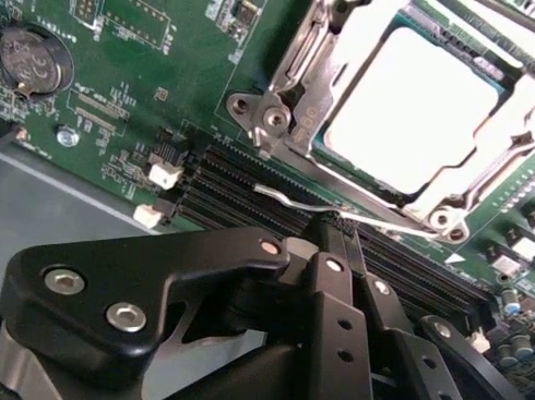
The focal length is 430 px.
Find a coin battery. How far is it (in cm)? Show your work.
Location: (31, 61)
Endpoints: (2, 69), (66, 48)
Apparent size = √((66 - 2)² + (69 - 48)²) = 67 px
True size ≈ 2.3 cm
Distance = focal length · true size / apparent size = 430 · 2.3 / 67 = 14.8 cm
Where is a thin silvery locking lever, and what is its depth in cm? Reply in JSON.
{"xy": [283, 198], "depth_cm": 16.4}
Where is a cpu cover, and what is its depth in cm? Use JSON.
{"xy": [301, 77], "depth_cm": 13.2}
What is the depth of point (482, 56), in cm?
12.5
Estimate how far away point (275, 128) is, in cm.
14.3
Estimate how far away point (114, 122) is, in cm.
15.7
